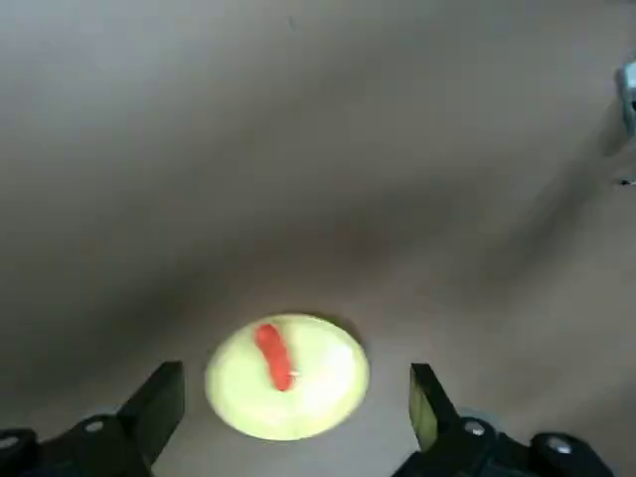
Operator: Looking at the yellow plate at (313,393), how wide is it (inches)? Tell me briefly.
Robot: The yellow plate at (313,393) has a width of 8 inches.
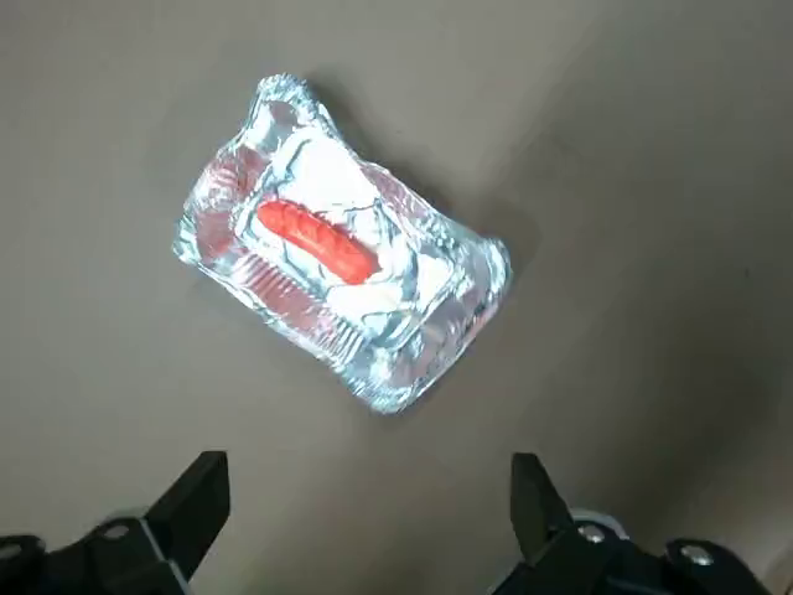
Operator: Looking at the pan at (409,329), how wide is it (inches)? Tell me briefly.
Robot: The pan at (409,329) has a width of 6 inches.
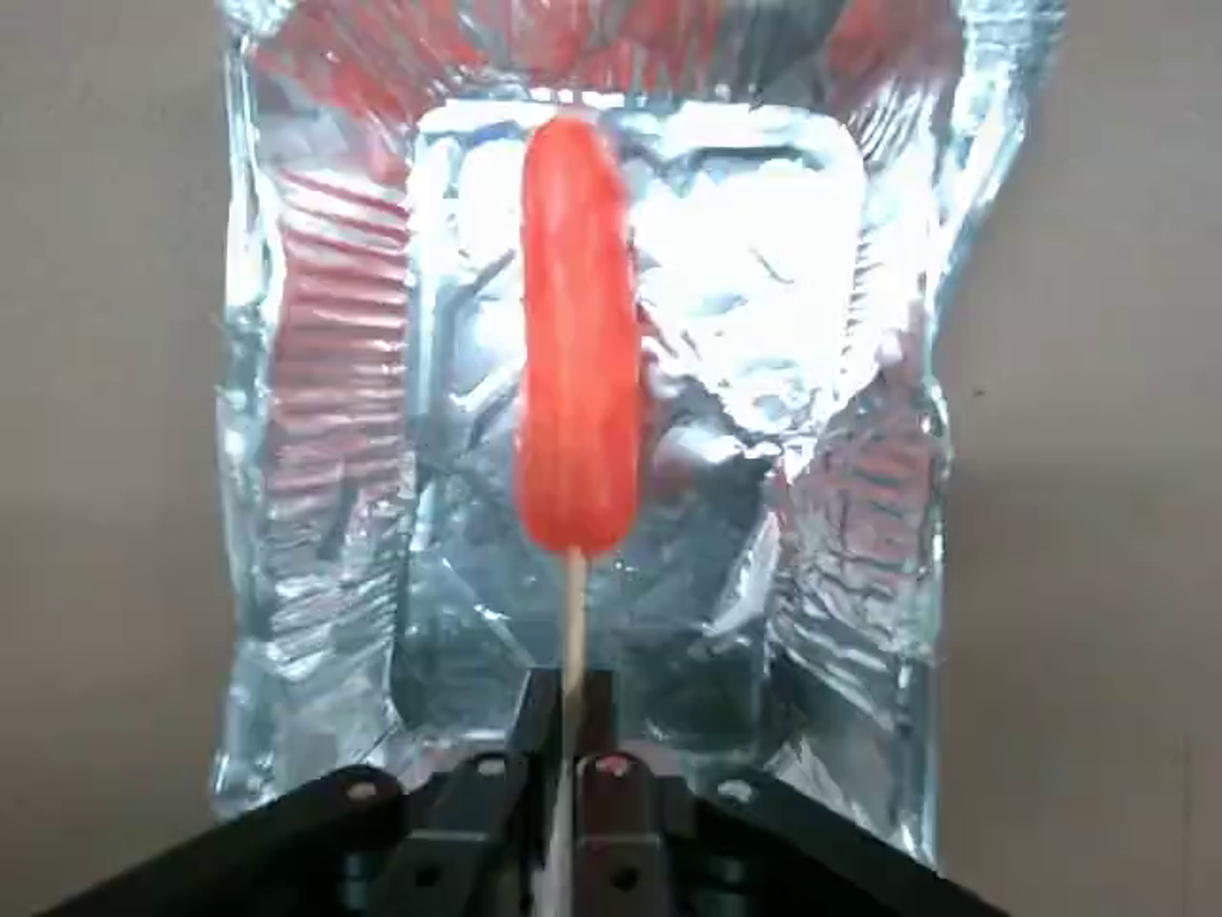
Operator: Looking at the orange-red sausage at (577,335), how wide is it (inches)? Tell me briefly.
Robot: The orange-red sausage at (577,335) has a width of 1 inch.
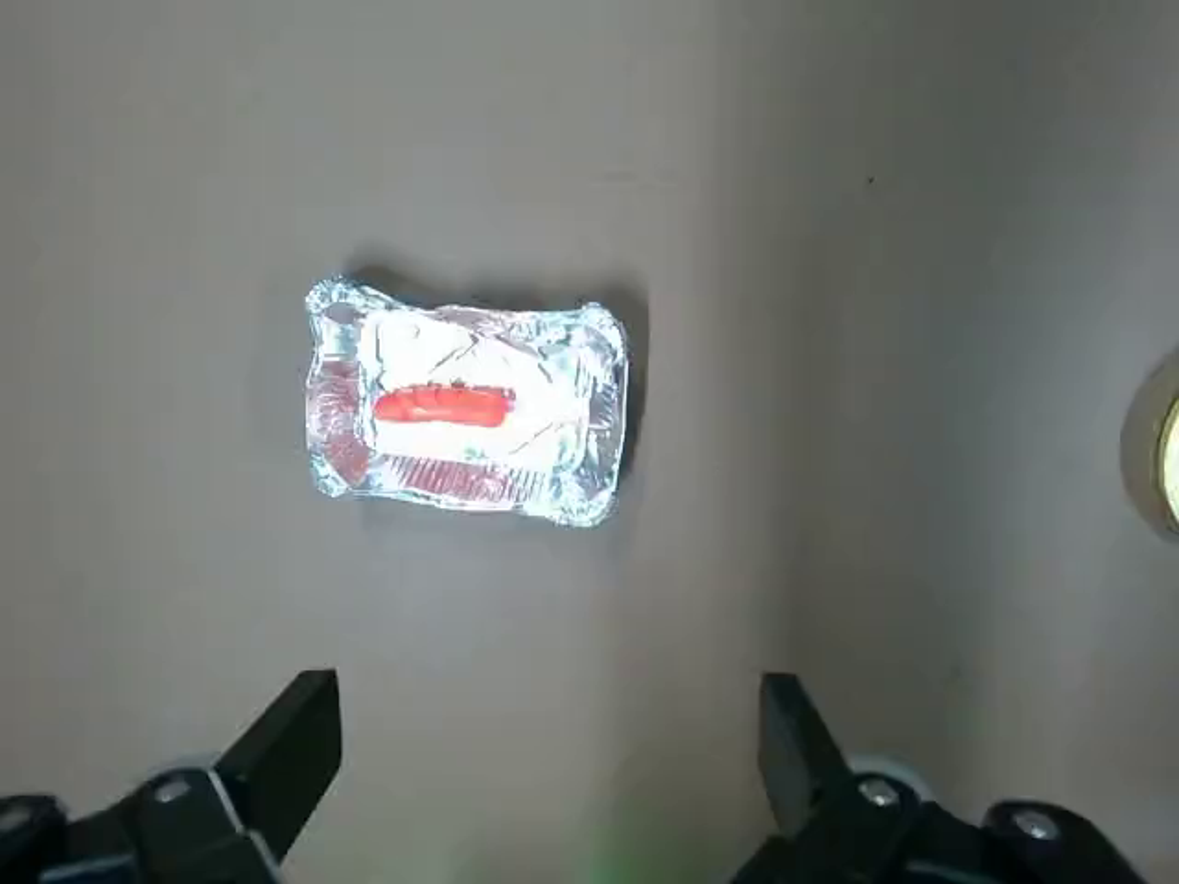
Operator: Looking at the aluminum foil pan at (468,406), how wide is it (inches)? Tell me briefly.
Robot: The aluminum foil pan at (468,406) has a width of 6 inches.
